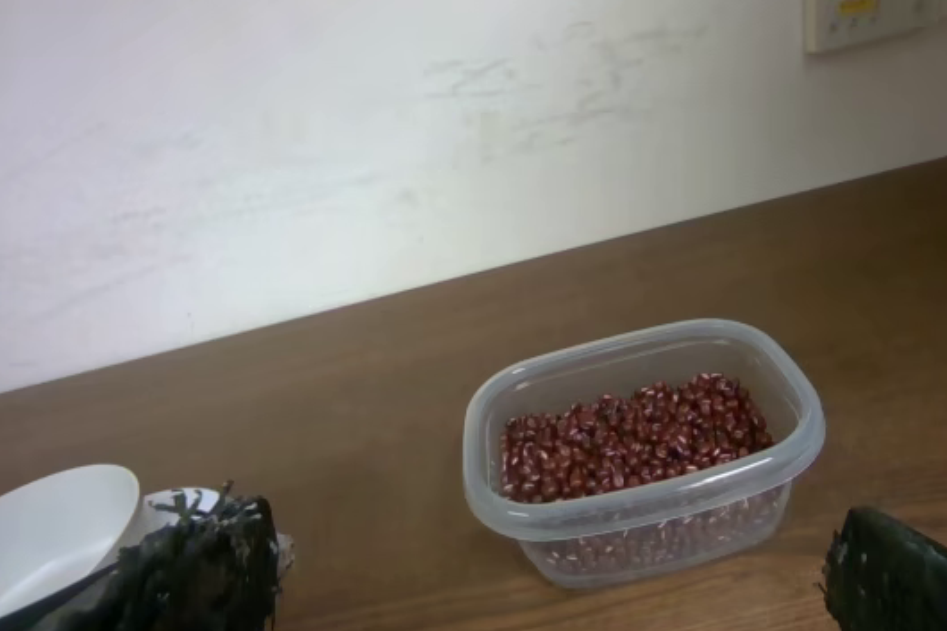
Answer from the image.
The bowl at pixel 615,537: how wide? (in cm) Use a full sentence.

The physical width of the bowl at pixel 615,537 comes out to 15.6 cm.

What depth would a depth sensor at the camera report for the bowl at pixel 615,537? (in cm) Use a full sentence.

The bowl at pixel 615,537 lies at roughly 24.6 cm from the camera.

